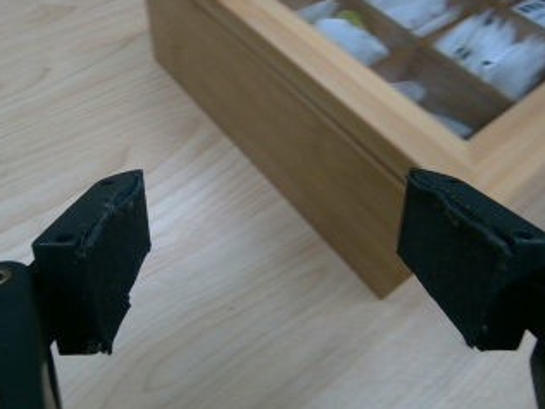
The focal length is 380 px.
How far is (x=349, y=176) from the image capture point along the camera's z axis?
0.166m

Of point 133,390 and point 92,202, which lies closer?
point 92,202

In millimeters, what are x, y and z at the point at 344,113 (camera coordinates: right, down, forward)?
(28, -36, 151)

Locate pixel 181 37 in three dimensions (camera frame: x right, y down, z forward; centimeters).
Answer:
(-5.5, -10.2, 22.3)

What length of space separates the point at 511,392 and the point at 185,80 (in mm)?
252

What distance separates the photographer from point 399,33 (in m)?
0.201

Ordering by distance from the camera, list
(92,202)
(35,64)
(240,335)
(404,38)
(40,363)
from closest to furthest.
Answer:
(40,363)
(92,202)
(240,335)
(404,38)
(35,64)

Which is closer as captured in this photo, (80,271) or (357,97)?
(80,271)

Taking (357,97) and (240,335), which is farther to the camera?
(240,335)

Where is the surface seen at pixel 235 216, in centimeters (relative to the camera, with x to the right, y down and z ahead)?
(-2.1, 0.7, 21.2)

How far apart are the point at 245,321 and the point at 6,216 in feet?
0.463

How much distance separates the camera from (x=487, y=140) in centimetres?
14.6

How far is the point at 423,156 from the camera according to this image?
0.139 metres

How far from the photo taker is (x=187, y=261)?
19.4cm

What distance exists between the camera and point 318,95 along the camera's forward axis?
157mm

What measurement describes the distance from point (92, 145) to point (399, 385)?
0.214 metres

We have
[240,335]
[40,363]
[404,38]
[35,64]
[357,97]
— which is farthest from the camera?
[35,64]

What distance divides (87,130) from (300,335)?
179 mm

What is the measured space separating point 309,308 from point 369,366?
0.038m

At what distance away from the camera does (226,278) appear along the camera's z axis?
0.631 feet

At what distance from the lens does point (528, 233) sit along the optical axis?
74mm

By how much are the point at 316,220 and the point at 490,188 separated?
90 millimetres

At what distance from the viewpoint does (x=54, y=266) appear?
67mm
